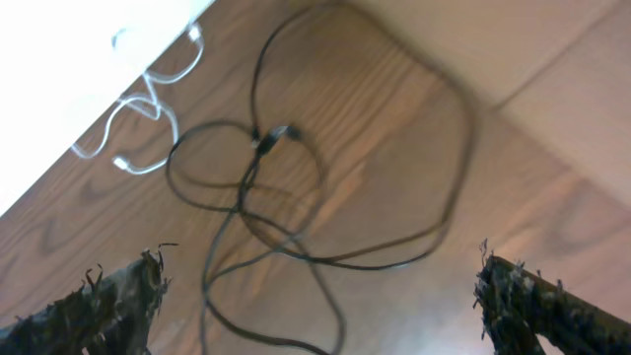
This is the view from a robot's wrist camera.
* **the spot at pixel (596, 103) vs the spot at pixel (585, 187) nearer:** spot at pixel (596, 103)
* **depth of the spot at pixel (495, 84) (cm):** 36.9
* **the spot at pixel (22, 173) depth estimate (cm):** 44.2
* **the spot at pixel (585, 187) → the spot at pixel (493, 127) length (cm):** 12.0
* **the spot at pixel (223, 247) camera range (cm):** 41.5
